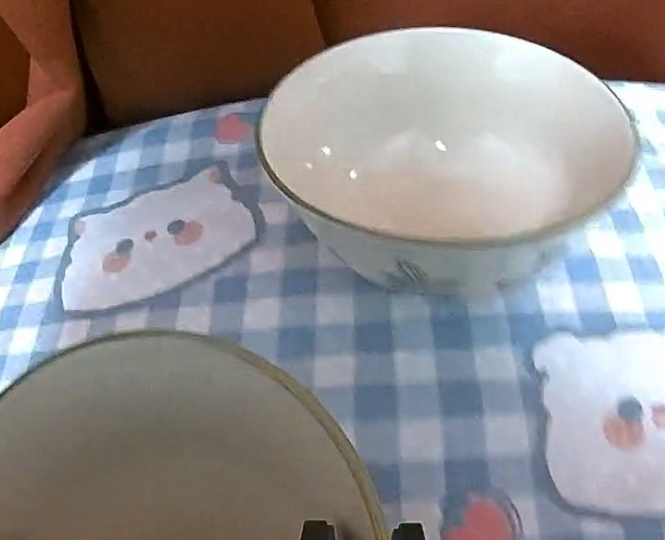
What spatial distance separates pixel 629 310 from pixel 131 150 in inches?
10.63

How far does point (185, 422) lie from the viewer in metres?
0.142

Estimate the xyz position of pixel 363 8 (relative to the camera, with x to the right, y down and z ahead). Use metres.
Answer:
(0.015, -0.141, 0.282)

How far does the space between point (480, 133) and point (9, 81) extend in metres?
0.326

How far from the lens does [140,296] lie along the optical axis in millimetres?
242

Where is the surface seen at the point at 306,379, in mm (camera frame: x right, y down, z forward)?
(-10, 39, 204)

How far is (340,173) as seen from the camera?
214 millimetres

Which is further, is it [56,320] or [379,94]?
[56,320]

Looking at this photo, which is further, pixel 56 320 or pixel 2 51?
pixel 2 51

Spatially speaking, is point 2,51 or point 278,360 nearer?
point 278,360

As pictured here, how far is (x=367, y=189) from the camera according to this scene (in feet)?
0.714

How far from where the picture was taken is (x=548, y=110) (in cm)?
20.4

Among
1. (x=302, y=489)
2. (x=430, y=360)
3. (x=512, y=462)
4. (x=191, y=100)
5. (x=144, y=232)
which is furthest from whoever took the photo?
(x=191, y=100)

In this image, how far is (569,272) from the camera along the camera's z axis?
0.724ft

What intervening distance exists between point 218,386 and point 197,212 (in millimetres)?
151

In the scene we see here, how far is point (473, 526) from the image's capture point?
0.161m

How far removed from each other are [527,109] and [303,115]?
86 millimetres

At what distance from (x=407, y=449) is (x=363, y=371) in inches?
1.34

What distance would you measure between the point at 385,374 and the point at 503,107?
0.380 ft

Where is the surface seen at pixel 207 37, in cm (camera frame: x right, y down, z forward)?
(-6.6, -12.6, 28.2)

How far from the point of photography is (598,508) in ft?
0.520

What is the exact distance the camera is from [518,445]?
0.177 meters

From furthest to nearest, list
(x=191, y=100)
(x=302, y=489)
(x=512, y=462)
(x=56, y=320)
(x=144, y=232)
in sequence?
(x=191, y=100) > (x=144, y=232) > (x=56, y=320) > (x=512, y=462) > (x=302, y=489)
